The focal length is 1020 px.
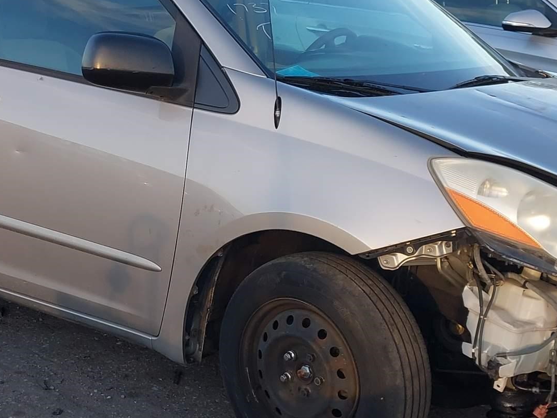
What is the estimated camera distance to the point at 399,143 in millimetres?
3098

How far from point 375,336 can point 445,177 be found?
19.8 inches

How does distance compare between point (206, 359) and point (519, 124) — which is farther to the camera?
point (206, 359)

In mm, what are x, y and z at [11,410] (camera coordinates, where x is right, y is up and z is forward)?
(-998, -754, 3765)

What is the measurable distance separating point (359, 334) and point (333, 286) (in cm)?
16

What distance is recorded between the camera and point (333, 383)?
3.16m

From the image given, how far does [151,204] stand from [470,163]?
42.8 inches

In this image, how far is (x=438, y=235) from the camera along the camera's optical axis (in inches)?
117

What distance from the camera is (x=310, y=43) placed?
12.2 ft

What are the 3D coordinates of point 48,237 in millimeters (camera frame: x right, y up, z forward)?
(-860, -105, 3763)

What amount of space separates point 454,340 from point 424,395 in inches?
9.5

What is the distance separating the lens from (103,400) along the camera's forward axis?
388 cm

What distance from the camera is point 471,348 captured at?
10.1ft

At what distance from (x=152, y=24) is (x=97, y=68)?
0.35 meters

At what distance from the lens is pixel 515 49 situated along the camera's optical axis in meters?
7.25

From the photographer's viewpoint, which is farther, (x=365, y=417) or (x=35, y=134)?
(x=35, y=134)

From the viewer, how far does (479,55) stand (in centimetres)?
434

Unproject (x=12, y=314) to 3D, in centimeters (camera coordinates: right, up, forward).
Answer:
(-125, -49, 471)

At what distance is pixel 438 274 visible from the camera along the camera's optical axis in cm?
322

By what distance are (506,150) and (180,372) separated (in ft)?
5.65

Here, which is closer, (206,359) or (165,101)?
(165,101)
